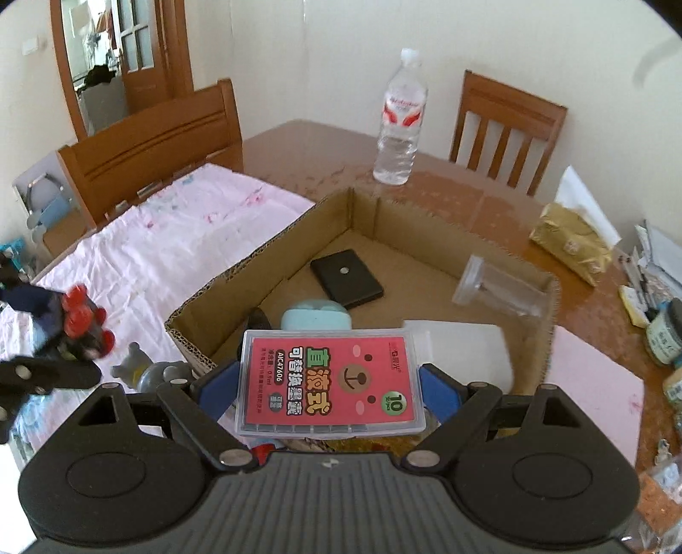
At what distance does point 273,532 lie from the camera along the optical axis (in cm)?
3.7

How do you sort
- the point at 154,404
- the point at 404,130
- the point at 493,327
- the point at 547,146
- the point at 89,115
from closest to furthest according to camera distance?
the point at 154,404, the point at 493,327, the point at 404,130, the point at 547,146, the point at 89,115

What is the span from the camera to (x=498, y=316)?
299mm

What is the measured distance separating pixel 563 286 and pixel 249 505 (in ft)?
1.492

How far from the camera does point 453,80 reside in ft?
3.006

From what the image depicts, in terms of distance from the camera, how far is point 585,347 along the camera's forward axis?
11.13 inches

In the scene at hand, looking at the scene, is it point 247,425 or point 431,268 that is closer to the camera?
point 247,425

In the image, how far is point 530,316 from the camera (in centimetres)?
26.1

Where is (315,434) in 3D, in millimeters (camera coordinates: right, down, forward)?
(-7, 56, 116)

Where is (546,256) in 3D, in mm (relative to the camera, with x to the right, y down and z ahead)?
(316, -53, 389)

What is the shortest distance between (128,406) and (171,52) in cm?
218.7

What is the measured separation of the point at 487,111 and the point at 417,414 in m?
1.133

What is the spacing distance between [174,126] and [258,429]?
62.2 centimetres

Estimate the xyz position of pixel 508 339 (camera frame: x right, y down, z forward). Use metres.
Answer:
(0.177, 0.047, 0.280)

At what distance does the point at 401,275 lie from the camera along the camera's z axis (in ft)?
1.100

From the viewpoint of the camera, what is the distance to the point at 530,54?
681mm

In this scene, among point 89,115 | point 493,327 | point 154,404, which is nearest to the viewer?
point 154,404

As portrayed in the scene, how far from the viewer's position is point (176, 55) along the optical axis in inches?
53.17

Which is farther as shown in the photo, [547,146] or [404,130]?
[547,146]

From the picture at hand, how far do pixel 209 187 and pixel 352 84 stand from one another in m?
1.034

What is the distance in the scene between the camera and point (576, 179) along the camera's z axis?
0.316m

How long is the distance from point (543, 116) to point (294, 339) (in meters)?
1.142

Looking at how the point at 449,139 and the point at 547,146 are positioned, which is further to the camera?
the point at 449,139
